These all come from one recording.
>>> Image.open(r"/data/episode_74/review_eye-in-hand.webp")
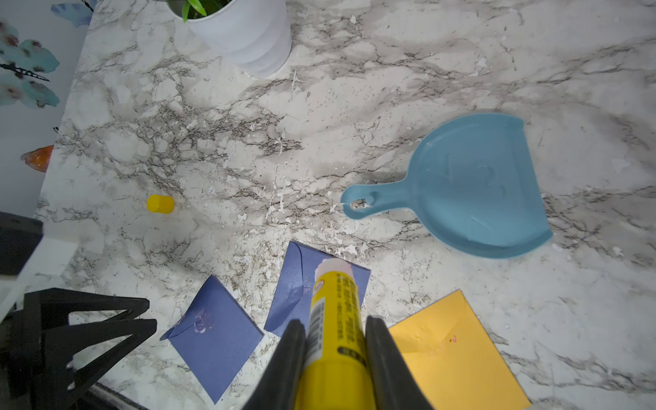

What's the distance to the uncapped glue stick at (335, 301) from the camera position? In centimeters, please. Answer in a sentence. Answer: Its depth is about 8.8 cm.
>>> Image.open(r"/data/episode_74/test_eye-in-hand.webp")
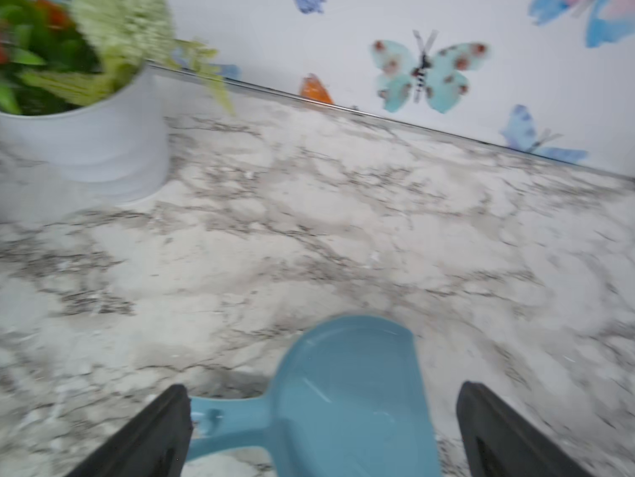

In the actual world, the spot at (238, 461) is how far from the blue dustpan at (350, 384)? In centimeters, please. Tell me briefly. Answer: approx 10.1 cm
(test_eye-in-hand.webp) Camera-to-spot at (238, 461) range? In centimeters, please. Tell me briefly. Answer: Looks like 21.0 cm.
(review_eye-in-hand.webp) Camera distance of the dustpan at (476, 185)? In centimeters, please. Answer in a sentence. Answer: It's about 25.7 cm away.
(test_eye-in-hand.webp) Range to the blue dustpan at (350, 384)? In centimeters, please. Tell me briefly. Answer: Close to 24.0 cm.
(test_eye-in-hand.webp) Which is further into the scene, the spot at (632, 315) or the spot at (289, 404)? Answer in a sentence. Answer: I'd go with the spot at (632, 315).
